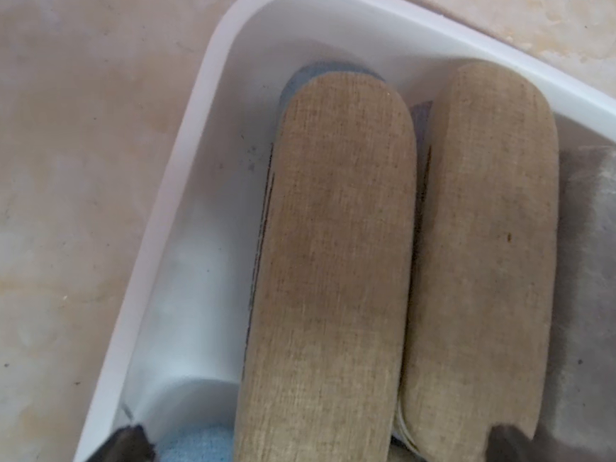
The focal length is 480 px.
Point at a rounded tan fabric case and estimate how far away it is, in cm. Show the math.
Pixel: (332, 278)
Edges: (254, 292), (405, 313)
Span in the image = √((405 − 254)² + (313 − 292)²) = 152 px
Real span ≈ 5.8 cm
Distance from the camera = focal length × real span ÷ span in the image = 480 × 5.8 ÷ 152 = 18.3 cm
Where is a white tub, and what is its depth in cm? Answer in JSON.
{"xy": [308, 18], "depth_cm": 20.9}
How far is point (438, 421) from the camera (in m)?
0.176
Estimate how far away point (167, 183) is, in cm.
16.5
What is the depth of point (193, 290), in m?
0.226
